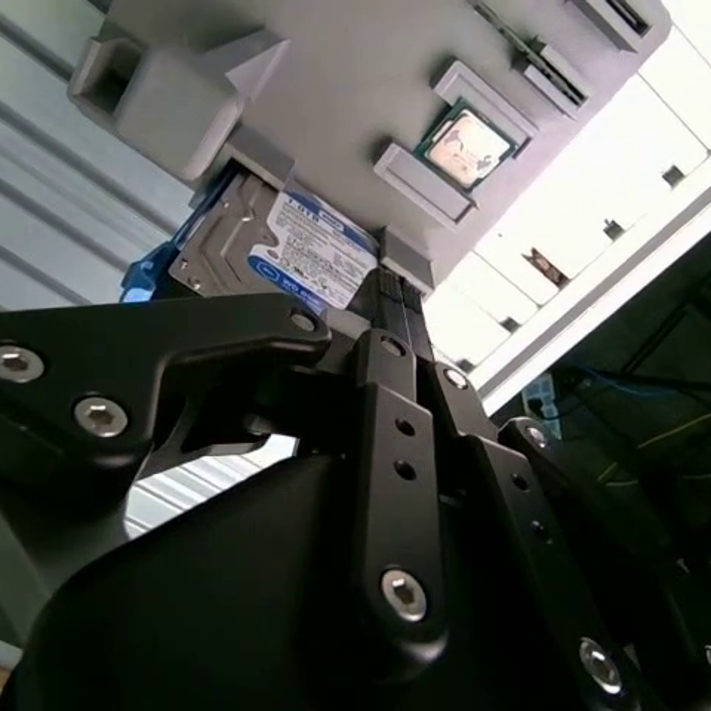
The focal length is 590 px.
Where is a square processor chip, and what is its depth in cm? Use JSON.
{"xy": [467, 148], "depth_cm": 29.4}
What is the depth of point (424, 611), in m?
0.065
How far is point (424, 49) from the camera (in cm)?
27.9
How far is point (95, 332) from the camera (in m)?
0.084
